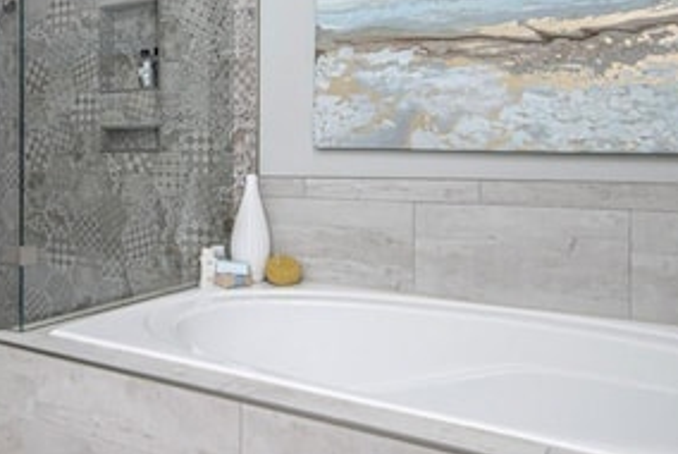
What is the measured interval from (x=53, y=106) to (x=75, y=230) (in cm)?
40

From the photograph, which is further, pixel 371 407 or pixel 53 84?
pixel 53 84

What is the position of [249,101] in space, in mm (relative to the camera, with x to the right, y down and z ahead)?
(-344, -476, 2719)

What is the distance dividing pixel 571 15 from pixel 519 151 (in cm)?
42

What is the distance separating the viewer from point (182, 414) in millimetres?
1598

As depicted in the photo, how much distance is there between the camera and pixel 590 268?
7.63ft

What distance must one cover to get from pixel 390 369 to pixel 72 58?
1.39m

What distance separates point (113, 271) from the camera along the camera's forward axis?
2286 millimetres

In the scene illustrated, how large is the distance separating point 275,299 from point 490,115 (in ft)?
2.91

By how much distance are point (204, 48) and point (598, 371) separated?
1.61m

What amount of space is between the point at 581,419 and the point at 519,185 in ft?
2.21

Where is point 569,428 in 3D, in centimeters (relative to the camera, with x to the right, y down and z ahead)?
(58, 52, 218)

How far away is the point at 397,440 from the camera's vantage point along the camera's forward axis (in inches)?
54.9

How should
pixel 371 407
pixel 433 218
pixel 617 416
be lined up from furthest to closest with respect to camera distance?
pixel 433 218 → pixel 617 416 → pixel 371 407

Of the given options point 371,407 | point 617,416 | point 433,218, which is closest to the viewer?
point 371,407

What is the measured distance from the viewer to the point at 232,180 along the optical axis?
275 cm

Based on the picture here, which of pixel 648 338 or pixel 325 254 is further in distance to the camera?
pixel 325 254

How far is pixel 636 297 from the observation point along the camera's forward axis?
2290mm

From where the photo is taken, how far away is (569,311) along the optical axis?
7.74ft

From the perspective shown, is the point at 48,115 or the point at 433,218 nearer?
the point at 48,115

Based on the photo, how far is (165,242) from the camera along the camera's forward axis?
2502 mm

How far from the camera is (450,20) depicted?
93.5 inches

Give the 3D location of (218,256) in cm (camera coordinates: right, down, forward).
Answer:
(-44, 11, 262)
